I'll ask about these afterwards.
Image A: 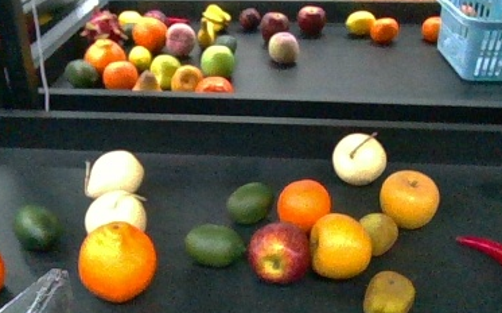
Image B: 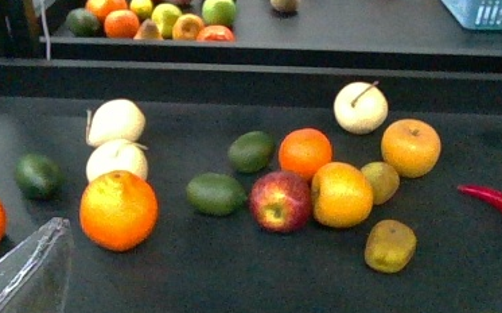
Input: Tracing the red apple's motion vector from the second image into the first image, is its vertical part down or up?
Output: Down.
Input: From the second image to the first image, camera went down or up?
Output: Up.
